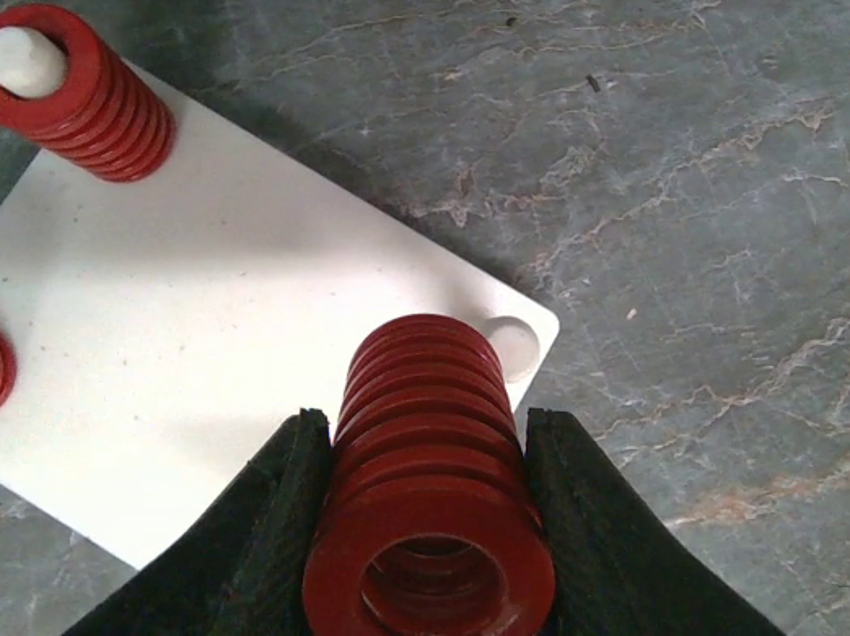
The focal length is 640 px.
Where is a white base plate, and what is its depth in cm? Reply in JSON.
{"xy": [184, 306], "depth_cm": 18.2}
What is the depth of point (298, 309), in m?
0.183
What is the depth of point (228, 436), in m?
0.178
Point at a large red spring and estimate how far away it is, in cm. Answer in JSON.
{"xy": [105, 122], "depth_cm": 14.9}
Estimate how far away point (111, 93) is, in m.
0.147
